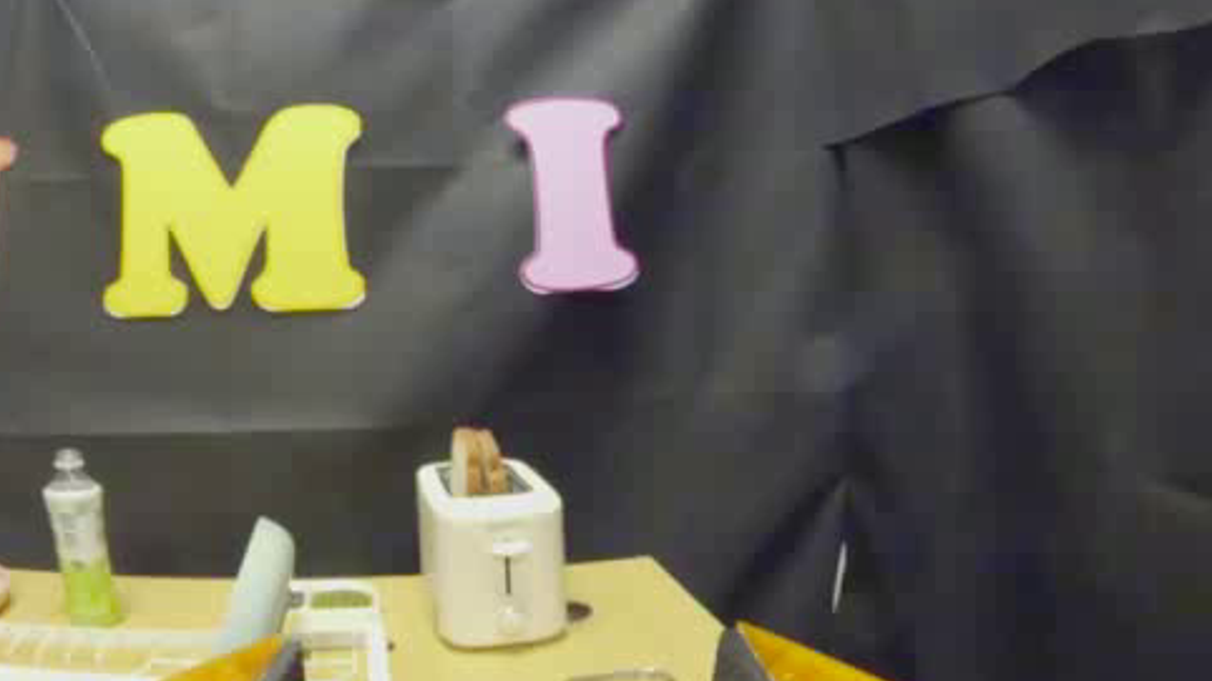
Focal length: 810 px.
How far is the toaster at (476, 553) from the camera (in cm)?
76.4
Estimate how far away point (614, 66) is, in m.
1.124
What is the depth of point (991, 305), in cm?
82.6
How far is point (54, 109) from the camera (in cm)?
97.9
